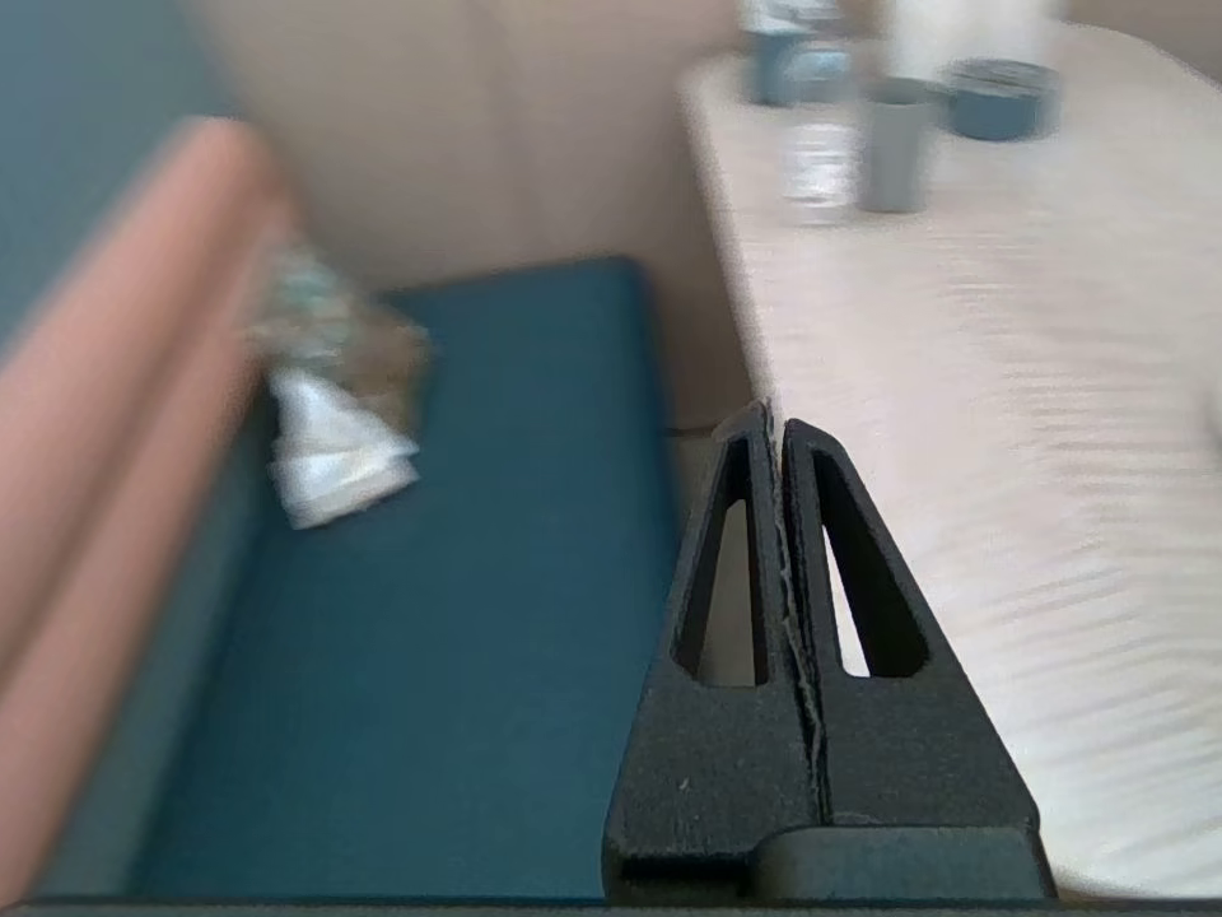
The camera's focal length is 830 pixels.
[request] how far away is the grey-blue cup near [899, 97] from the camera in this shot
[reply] Approximately 80.4 cm.
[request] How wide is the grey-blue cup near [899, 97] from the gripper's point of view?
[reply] Approximately 6.2 cm.
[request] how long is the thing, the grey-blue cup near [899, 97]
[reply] Approximately 12.7 cm.
